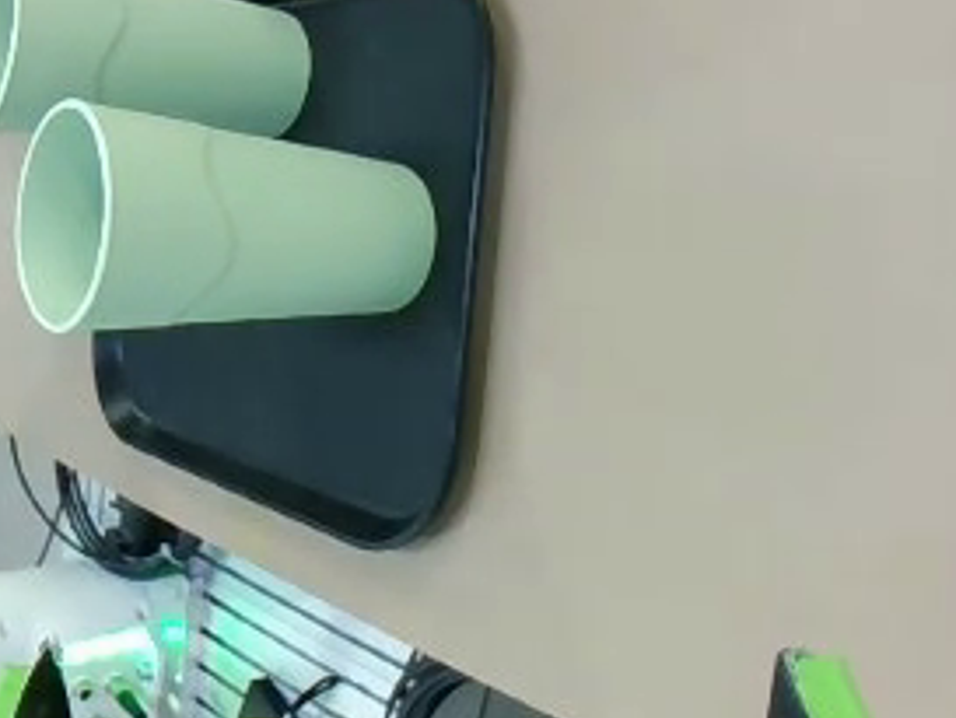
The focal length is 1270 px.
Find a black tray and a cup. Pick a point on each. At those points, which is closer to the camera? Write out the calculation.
Black tray: pixel (327, 418), depth ≈ 59.9 cm
Cup: pixel (155, 218), depth ≈ 44.2 cm
Depths: 44.2 < 59.9
Closer: cup
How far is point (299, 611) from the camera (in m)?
0.879
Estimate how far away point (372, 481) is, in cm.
57.2
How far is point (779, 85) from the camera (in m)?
0.402
